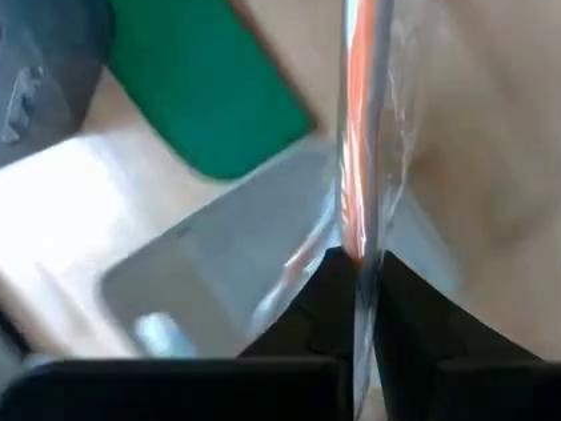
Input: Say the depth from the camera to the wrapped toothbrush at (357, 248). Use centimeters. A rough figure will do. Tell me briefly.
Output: Estimated at 10 cm.
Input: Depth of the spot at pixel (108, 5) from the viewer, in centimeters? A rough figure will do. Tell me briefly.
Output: Somewhere near 29 cm.
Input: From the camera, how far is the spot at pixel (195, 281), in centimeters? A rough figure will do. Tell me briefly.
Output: The spot at pixel (195, 281) sits about 35 cm away.
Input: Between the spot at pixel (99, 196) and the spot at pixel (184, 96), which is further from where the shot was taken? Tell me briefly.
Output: My answer is the spot at pixel (99, 196).
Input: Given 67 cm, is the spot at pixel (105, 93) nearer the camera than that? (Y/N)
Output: Y
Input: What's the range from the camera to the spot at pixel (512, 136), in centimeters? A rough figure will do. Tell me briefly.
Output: Approximately 22 cm.
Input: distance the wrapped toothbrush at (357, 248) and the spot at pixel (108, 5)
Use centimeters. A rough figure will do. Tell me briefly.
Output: Best guess: 27 cm.
